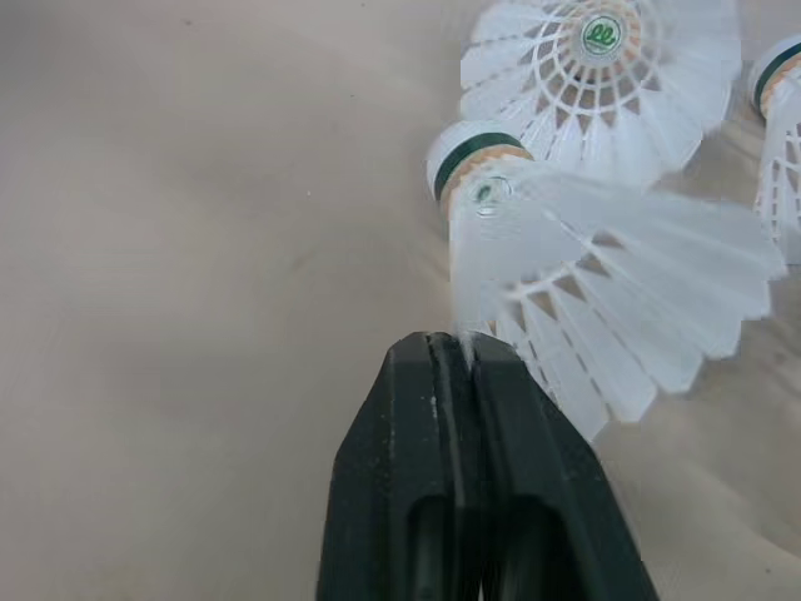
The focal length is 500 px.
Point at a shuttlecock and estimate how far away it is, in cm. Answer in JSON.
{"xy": [610, 88], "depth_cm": 15.0}
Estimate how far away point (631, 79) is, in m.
0.149
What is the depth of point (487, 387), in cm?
6.9
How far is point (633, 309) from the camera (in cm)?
11.3
